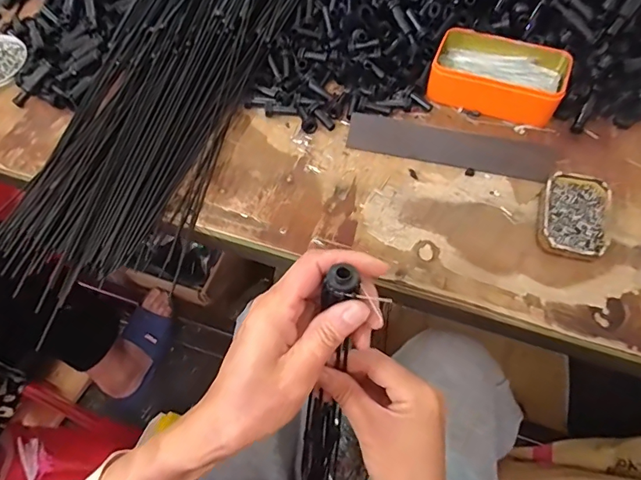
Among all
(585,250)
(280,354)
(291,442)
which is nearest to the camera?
(280,354)

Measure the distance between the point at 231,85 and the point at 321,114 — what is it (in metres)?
0.11

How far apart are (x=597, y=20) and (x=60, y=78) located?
0.63 metres

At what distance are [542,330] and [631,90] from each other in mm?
298

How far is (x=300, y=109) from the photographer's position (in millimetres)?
529

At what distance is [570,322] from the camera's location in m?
0.40

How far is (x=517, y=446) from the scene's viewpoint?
2.851 feet

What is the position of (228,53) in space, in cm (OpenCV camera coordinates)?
(-10.8, -22.1, 52.5)

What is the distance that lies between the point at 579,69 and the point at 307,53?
0.31 metres

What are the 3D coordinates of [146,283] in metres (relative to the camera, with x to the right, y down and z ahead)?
(-0.405, 0.101, 1.034)

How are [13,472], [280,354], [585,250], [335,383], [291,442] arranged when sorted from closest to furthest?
[280,354], [335,383], [585,250], [291,442], [13,472]

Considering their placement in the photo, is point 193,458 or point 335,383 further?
point 335,383

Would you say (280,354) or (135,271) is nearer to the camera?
(280,354)

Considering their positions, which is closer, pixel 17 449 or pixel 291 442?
pixel 291 442

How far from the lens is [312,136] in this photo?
519 mm

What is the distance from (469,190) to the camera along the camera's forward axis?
473mm

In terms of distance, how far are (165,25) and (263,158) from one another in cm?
21.5

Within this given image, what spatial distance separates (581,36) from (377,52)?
8.88 inches

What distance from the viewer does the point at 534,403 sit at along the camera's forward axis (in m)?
1.07

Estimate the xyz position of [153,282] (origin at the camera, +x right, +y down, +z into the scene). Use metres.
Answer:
(-0.390, 0.100, 1.038)

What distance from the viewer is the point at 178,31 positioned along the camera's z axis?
21.04 inches

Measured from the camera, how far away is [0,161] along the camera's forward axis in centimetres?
52.2

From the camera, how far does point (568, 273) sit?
42.6cm
